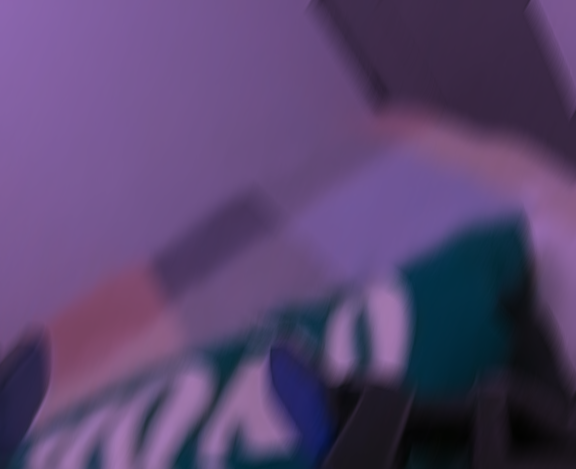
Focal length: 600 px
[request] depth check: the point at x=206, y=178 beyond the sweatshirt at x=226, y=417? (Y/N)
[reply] Y
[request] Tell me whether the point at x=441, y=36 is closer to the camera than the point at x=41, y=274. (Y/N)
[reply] Y
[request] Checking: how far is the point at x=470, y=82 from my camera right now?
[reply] I'd estimate 1.25 m.
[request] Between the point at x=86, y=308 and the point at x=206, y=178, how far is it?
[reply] Around 1.04 m.
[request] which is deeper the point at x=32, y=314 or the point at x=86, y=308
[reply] The point at x=32, y=314 is deeper.
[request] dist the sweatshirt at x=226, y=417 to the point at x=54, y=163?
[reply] Close to 1.45 m.
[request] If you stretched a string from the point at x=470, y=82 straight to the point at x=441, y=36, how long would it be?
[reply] 0.12 m or so.
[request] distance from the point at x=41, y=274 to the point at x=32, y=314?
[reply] 0.14 m or so.
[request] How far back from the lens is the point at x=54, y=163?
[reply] I'd estimate 1.58 m.
